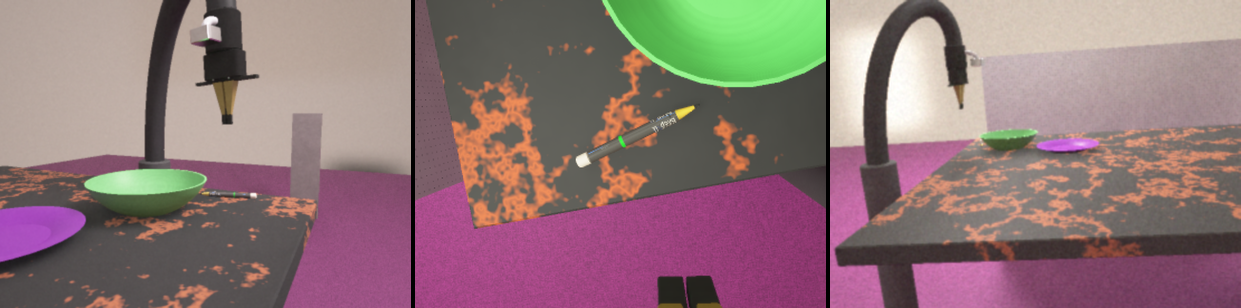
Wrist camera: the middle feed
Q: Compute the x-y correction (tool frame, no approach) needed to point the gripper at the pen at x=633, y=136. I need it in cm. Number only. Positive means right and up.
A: (-2.7, +4.7)
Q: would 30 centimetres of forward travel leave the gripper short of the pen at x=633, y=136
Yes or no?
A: No
